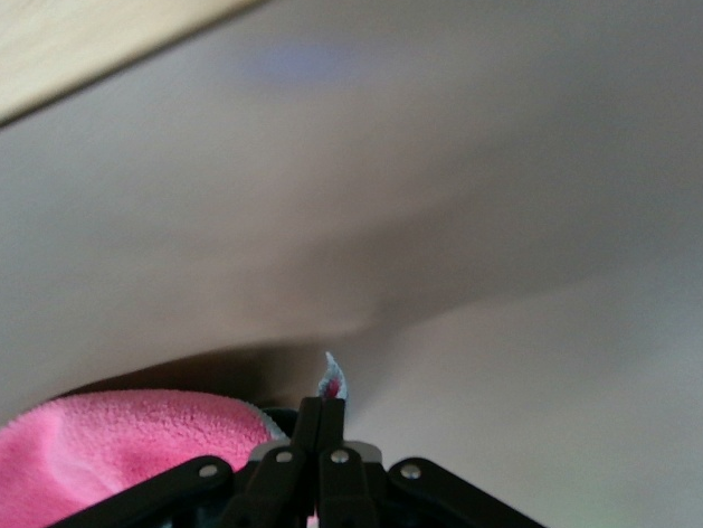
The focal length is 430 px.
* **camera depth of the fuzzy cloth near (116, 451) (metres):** 0.184
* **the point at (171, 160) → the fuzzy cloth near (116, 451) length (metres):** 0.126
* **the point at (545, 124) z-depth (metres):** 0.164
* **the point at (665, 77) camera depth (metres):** 0.159
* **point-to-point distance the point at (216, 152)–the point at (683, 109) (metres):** 0.180
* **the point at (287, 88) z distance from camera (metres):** 0.150
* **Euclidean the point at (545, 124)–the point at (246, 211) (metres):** 0.121
